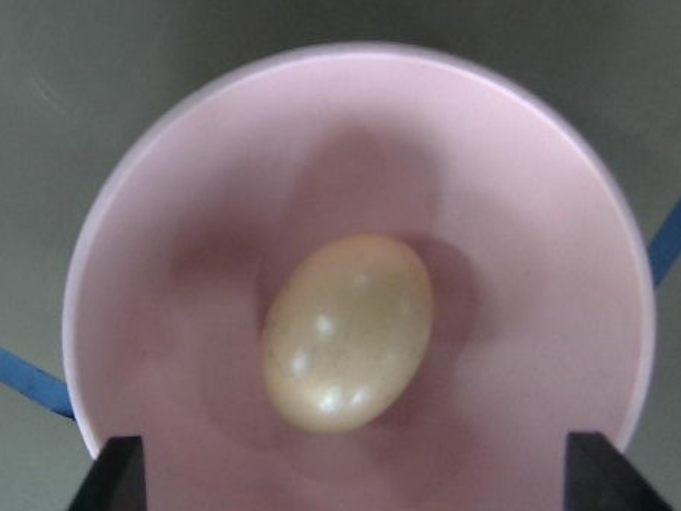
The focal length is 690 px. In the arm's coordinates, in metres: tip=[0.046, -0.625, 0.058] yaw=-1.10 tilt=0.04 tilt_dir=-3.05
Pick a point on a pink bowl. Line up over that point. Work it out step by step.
Pink bowl: pixel (316, 145)
Where the gripper would land: (344, 410)
Error right in the picture ≈ -0.008 m
Error up in the picture ≈ 0.069 m
Picture right, in the arm's axes = (cos(yaw), sin(yaw)) = (cos(-1.10), sin(-1.10)) = (0.454, -0.891)
Picture up, in the arm's axes = (-sin(yaw), cos(yaw)) = (0.891, 0.454)
Move = error right × picture right + error up × picture up = -0.008 × (0.454, -0.891) + 0.069 × (0.891, 0.454) = (0.058, 0.038) m
Target = tip + move = (0.046, -0.625) + (0.058, 0.038) = (0.104, -0.587) m
Distance to move = √(0.058² + 0.038²) = 0.069 m
Lined up before moving (within 0.02 m)? 0.069 ≥ 0.02, so no
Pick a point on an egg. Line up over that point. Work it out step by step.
Egg: pixel (346, 331)
Where the gripper would land: (344, 410)
Error right in the picture ≈ 0.000 m
Error up in the picture ≈ 0.022 m
Picture right, in the arm's axes = (cos(yaw), sin(yaw)) = (cos(-1.10), sin(-1.10)) = (0.454, -0.891)
Picture up, in the arm's axes = (-sin(yaw), cos(yaw)) = (0.891, 0.454)
Move = error right × picture right + error up × picture up = 0.000 × (0.454, -0.891) + 0.022 × (0.891, 0.454) = (0.020, 0.010) m
Target = tip + move = (0.046, -0.625) + (0.020, 0.010) = (0.066, -0.615) m
Distance to move = √(0.020² + 0.010²) = 0.022 m
Lined up before moving (within 0.02 m)? 0.022 ≥ 0.02, so no
